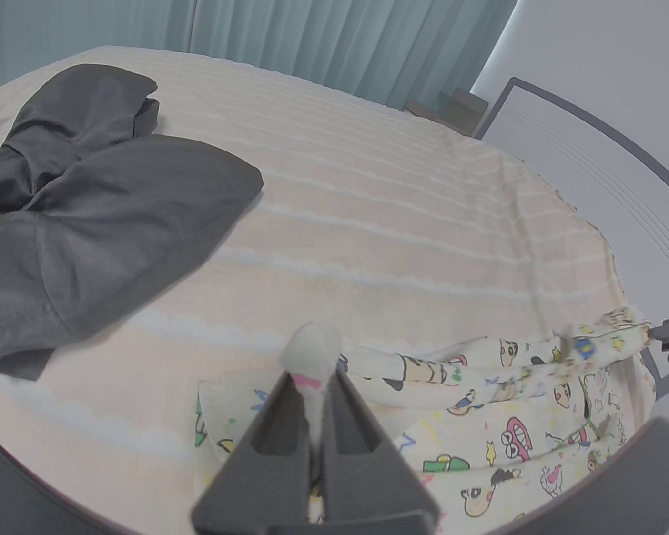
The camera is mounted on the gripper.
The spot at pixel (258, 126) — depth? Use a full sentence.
The spot at pixel (258, 126) is at a depth of 39.9 cm.
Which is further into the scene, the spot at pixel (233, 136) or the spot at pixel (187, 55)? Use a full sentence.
In this photo, of the spot at pixel (233, 136) and the spot at pixel (187, 55), the more distant one is the spot at pixel (187, 55).
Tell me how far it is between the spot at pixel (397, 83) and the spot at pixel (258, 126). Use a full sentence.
As the crow flies, the spot at pixel (397, 83) to the spot at pixel (258, 126) is 128.3 cm.
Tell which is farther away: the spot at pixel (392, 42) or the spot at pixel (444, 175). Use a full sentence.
Between the spot at pixel (392, 42) and the spot at pixel (444, 175), the greater distance from the camera belongs to the spot at pixel (392, 42).
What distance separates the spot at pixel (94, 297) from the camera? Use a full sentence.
The spot at pixel (94, 297) appears at a camera distance of 10.8 cm.
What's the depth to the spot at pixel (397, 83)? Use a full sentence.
The estimated depth of the spot at pixel (397, 83) from the camera is 121.8 cm.
